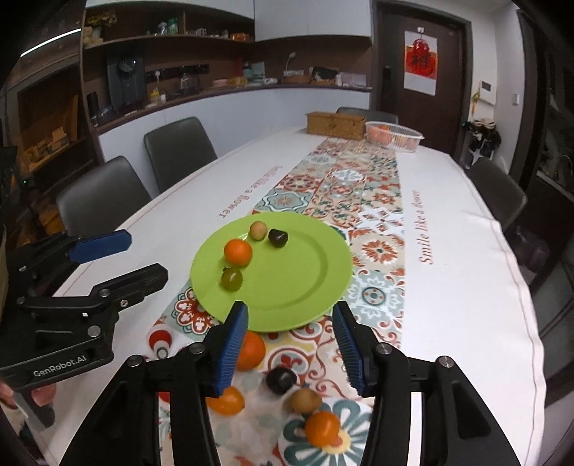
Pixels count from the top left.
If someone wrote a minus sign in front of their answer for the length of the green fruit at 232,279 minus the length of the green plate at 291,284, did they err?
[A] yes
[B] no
B
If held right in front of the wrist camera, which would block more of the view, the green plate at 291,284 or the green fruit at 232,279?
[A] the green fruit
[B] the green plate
B
